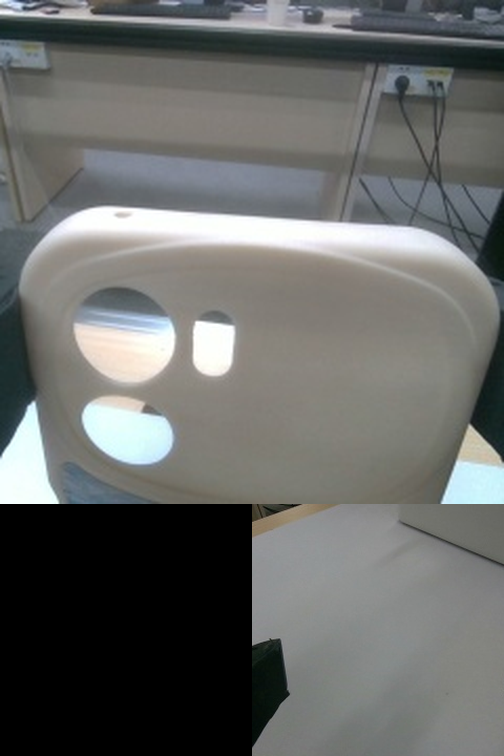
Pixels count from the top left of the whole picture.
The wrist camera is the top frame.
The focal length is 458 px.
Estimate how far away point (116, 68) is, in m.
1.426
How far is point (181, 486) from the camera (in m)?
0.088
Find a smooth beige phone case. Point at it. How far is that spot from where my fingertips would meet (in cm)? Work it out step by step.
Where the fingertips would meet: pixel (229, 279), depth ≈ 11.2 cm
Smooth beige phone case: pixel (263, 368), depth ≈ 7.8 cm
Forward = object depth − fingertip depth = 7.8 − 11.2 = -3.4 cm
Right of the fingertips ≈ 0.3 cm
Down from the fingertips ≈ 1.3 cm
Straight-line distance = √(forward² + right² + down²) = √((-3.4)² + 0.3² + 1.3²) = 3.7 cm
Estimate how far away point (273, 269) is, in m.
0.073
